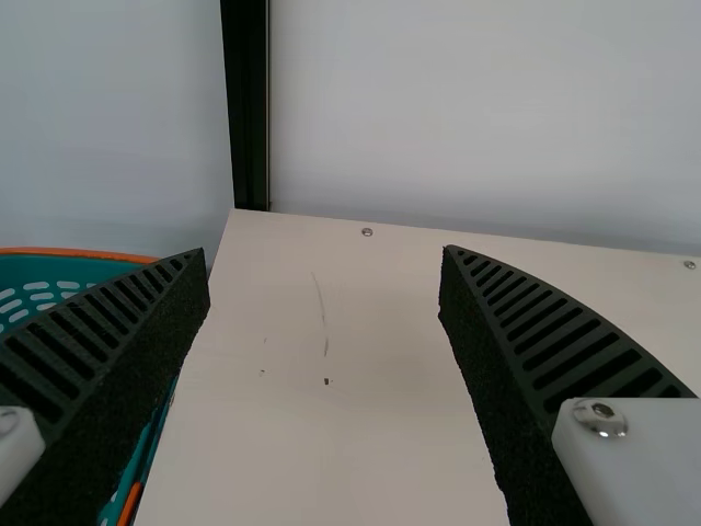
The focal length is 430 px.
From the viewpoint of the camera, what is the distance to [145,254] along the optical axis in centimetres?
67.1

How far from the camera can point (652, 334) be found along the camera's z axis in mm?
486

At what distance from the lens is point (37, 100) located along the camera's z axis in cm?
50.0

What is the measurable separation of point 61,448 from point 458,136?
1.719 feet

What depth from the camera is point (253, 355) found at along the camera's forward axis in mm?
410

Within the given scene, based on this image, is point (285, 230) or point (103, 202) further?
point (103, 202)

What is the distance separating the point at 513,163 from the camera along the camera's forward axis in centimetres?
55.1

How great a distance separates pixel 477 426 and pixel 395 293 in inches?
6.40

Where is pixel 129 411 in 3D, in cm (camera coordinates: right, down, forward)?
(-4.8, 3.3, 9.1)

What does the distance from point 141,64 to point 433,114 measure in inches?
13.18

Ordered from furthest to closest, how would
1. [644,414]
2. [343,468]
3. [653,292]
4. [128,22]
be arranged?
1. [653,292]
2. [128,22]
3. [343,468]
4. [644,414]

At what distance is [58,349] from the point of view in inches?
3.34

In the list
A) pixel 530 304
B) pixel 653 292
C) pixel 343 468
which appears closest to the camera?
pixel 530 304

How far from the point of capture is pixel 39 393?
7.5cm

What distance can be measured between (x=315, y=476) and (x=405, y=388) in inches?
4.50

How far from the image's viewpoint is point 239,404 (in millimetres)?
374

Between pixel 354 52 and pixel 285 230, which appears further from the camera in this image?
pixel 285 230

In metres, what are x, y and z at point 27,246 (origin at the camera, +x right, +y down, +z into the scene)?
(-0.502, -0.016, 0.657)

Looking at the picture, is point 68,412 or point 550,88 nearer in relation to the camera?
point 68,412

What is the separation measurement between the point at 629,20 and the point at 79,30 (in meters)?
0.572

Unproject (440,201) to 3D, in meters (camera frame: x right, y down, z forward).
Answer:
(0.125, -0.077, 0.594)

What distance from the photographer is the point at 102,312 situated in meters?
0.098

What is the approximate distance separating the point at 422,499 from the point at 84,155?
55.9cm
